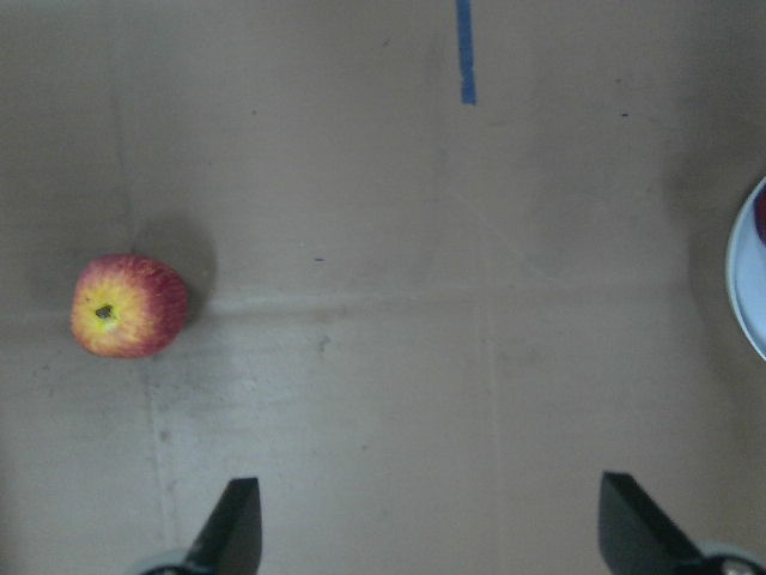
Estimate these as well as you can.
Q: Is the apple at (132, 300) still farther away than 100 mm along the line the tool tip is pointing? True or false?
A: True.
Q: is the apple at (132, 300) left of the jaws
True or false?
A: True.
